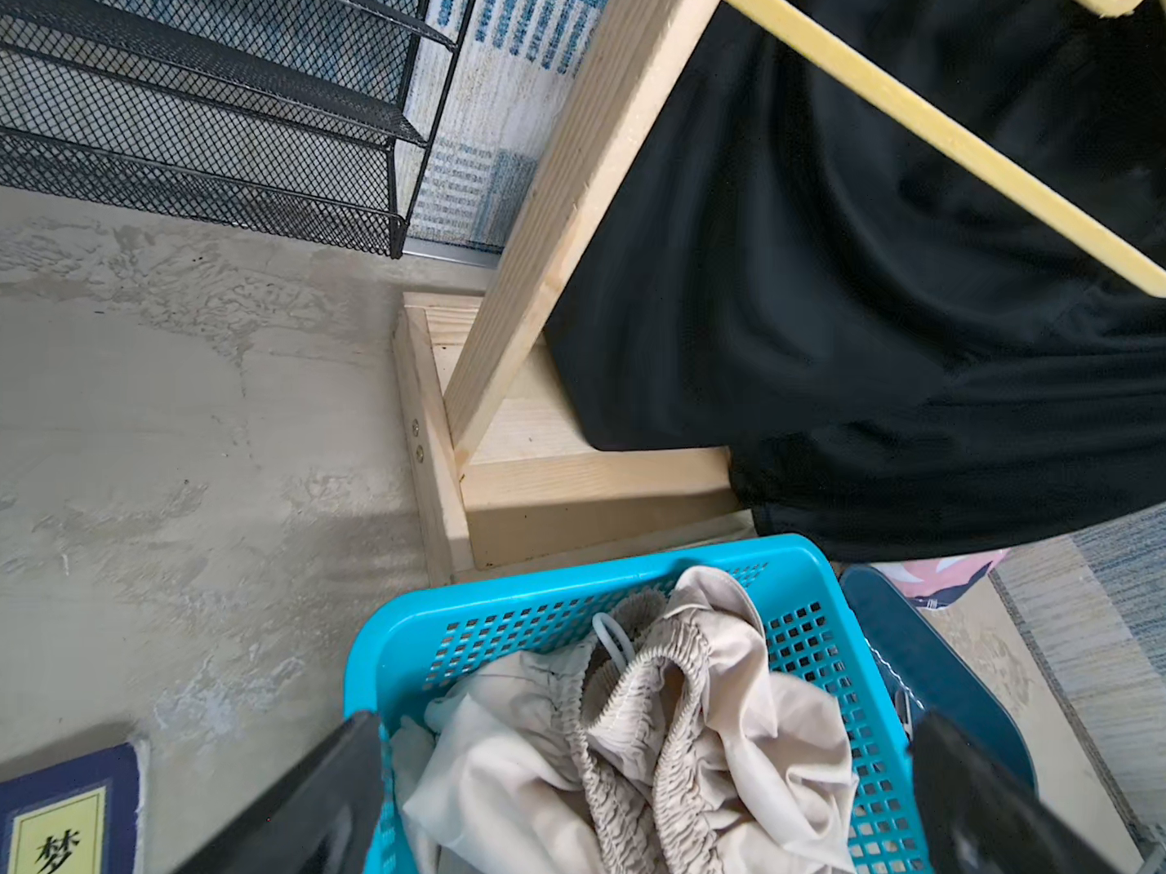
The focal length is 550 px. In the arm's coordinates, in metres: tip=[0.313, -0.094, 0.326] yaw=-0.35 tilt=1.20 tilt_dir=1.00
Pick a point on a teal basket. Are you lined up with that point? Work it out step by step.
Teal basket: at (433, 633)
Spot straight below the gripper: (389, 802)
Error right in the image ≈ -0.008 m (as if seen from straight overhead; perspective puts the point's pixel right of the landing spot)
Error up in the image ≈ 0.063 m
Image right, in the arm's axes = (cos(yaw), sin(yaw)) = (cos(-0.35), sin(-0.35)) = (0.939, -0.343)
Image up, in the arm's axes = (-sin(yaw), cos(yaw)) = (0.343, 0.939)
Move = error right × image right + error up × image up = -0.008 × (0.939, -0.343) + 0.063 × (0.343, 0.939) = (0.014, 0.062) m
New position = tip + move = (0.313, -0.094) + (0.014, 0.062) = (0.327, -0.032) m
Length of the move = √(0.014² + 0.062²) = 0.064 m
Lined up (within 0.02 m)? 0.064 ≥ 0.02, so no
